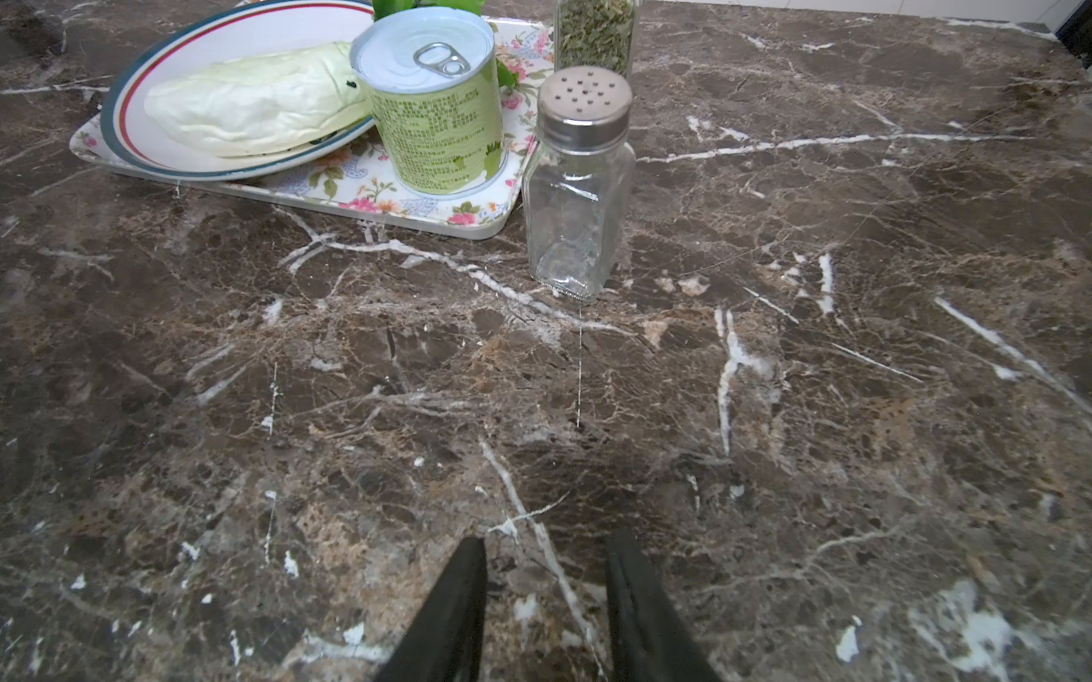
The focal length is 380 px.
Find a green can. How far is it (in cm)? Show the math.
Pixel: (422, 55)
Edges: (377, 124), (496, 77)
Apparent span = sqrt((496 - 377)^2 + (124 - 77)^2) = 128 px
Actual span ≈ 6.7 cm
Depth = focal length * actual span / apparent span = 380 * 6.7 / 128 = 19.9 cm
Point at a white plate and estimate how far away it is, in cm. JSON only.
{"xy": [278, 24], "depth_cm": 30.5}
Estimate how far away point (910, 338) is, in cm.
18.8
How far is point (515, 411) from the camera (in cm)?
17.4
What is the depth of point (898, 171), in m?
0.24
